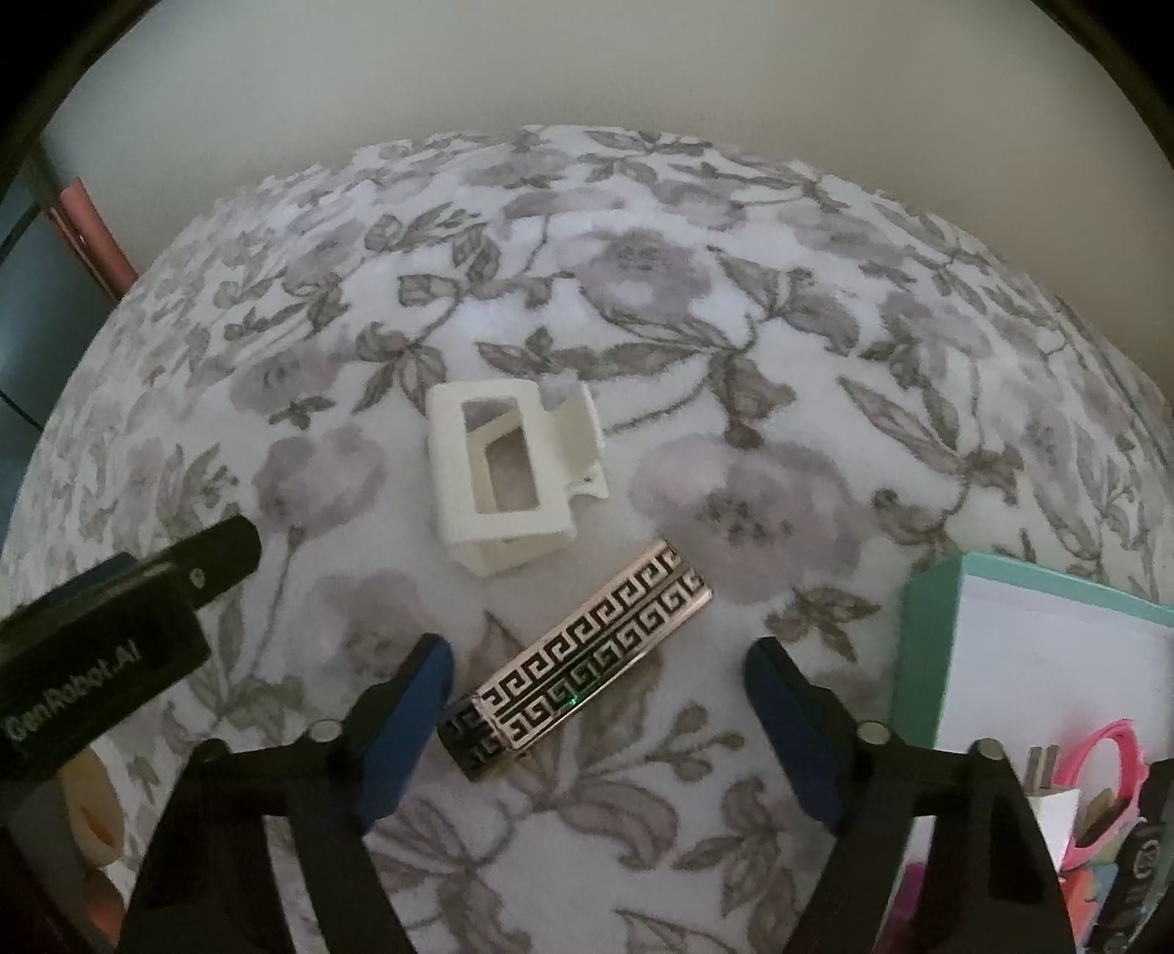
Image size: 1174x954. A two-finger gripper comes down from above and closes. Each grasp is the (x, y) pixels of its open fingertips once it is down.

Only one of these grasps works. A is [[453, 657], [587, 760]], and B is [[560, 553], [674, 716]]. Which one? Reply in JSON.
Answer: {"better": "A", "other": "blocked"}

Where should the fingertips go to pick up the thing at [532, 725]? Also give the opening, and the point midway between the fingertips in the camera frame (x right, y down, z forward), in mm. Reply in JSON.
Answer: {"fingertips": [[552, 600], [630, 704]], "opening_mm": 36, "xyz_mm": [-1, 36, 119]}

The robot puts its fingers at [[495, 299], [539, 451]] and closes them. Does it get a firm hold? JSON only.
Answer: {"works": false, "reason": "finger_hits_object"}

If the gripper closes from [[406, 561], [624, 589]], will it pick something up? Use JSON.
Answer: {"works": false, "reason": "slips"}

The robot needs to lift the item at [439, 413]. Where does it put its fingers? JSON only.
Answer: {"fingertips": [[422, 502], [638, 449]]}

